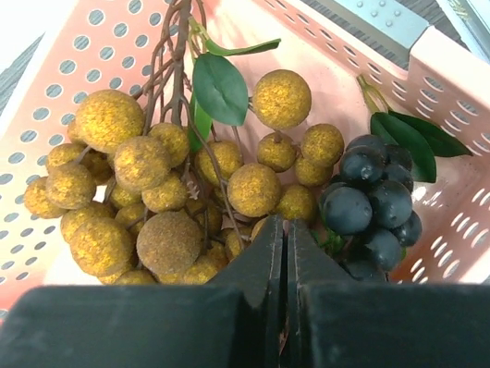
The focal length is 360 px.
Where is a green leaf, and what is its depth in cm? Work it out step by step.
Pixel: (220, 92)
Edges: (220, 56), (220, 121)
Size in pixels = 121 − 56 = 65 px
Actual size ≈ 3.1 cm
Distance = focal length × actual size / size in pixels = 360 × 3.1 / 65 = 17.2 cm
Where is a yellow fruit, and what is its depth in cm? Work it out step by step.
Pixel: (282, 98)
Edges: (252, 99), (311, 99)
Size in pixels = 311 − 252 = 59 px
Actual size ≈ 2.6 cm
Distance = focal length × actual size / size in pixels = 360 × 2.6 / 59 = 15.9 cm
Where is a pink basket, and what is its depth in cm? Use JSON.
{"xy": [487, 200], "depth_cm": 14.9}
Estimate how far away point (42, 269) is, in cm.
27.0
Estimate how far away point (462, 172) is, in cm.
18.8
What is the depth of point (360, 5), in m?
0.122
